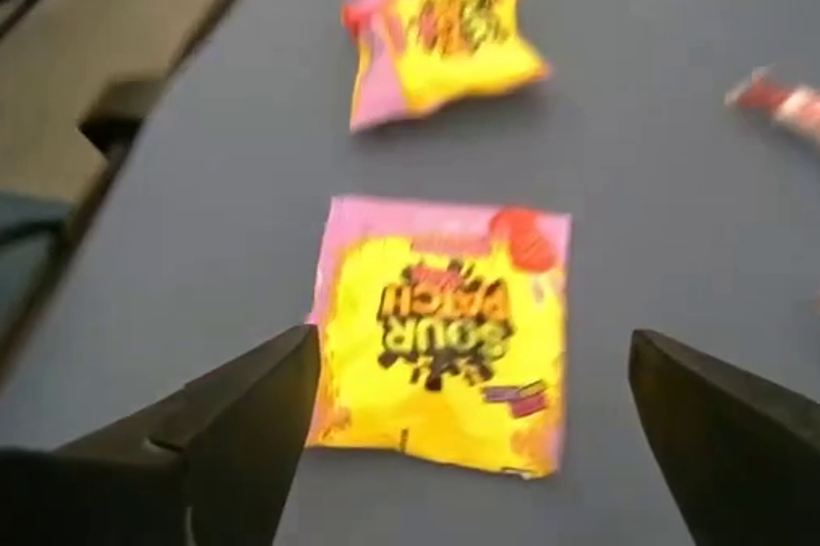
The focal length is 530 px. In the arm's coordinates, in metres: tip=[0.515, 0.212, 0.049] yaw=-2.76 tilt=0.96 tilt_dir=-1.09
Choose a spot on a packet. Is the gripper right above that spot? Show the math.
Packet: at (436, 316)
Where the gripper would land: (490, 402)
Offset right in the image: about -0.014 m
Offset up in the image: about 0.024 m
Image right, in the arm's axes = (cos(yaw), sin(yaw)) = (cos(-2.76), sin(-2.76)) = (-0.928, -0.372)
Image up, in the arm's axes = (-sin(yaw), cos(yaw)) = (0.372, -0.928)
Move = offset right * image right + offset up * image up = -0.014 * (-0.928, -0.372) + 0.024 * (0.372, -0.928) = (0.022, -0.017) m
Target = tip + move = (0.515, 0.212) + (0.022, -0.017) = (0.537, 0.195) m
Length of the move = sqrt(0.022^2 + (-0.017)^2) = 0.028 m
Lined up (within 0.02 m)? 0.028 >= 0.02, so no
